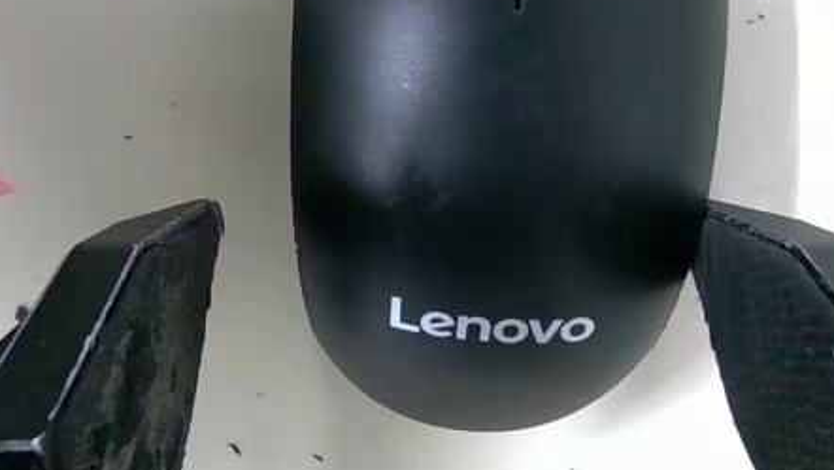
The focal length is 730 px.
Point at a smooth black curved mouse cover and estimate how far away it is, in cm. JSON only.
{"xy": [510, 6], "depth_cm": 8.9}
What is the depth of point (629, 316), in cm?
9.4
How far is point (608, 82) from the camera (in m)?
0.090
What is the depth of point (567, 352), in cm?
9.3
